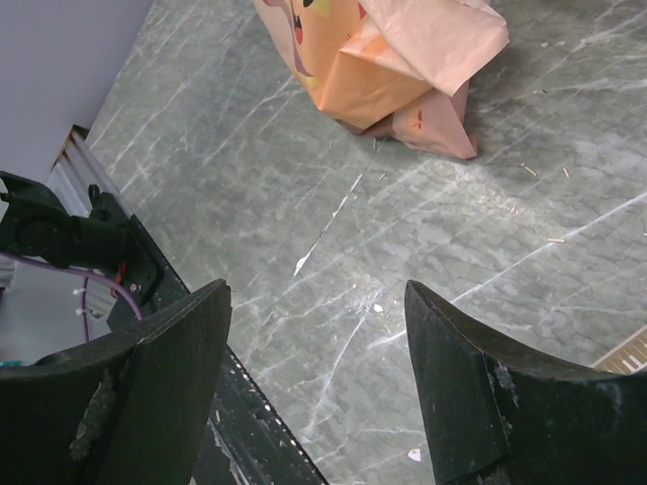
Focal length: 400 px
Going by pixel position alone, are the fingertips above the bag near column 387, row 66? no
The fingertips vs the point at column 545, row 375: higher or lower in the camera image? higher
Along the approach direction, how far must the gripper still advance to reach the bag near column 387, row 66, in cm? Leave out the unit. 15.1
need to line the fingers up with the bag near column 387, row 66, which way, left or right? right
